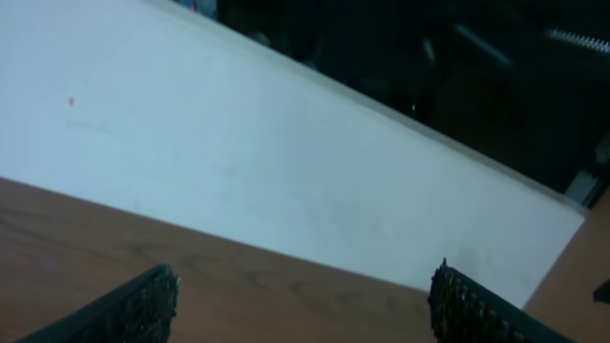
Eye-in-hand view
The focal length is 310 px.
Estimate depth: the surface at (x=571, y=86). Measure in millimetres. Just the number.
768
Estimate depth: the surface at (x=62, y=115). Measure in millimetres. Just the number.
494
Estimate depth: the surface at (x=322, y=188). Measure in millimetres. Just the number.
647
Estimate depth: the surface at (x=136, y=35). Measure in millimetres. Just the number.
477
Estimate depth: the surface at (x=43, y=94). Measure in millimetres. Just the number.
479
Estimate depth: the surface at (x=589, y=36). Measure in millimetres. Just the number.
729
